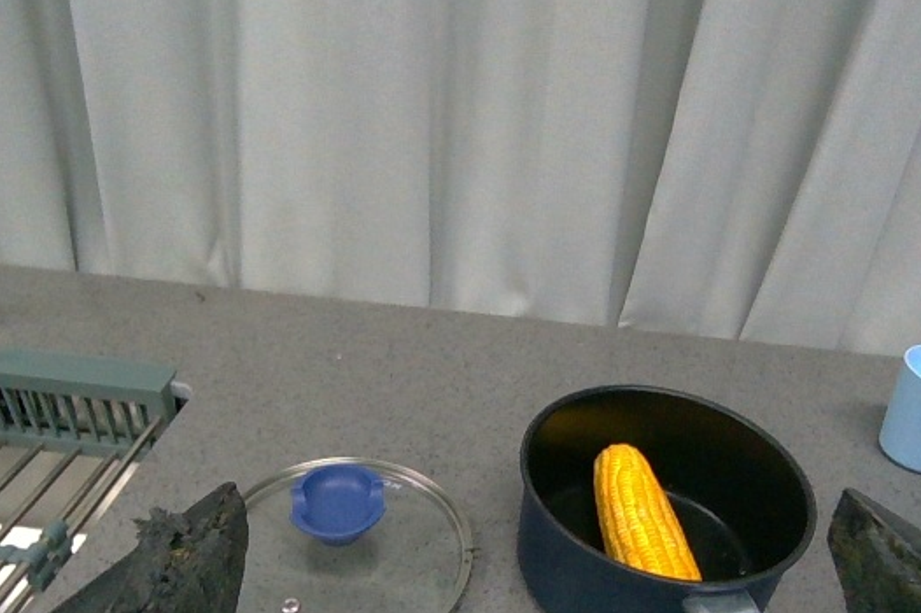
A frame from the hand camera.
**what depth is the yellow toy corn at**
Maybe 409 mm.

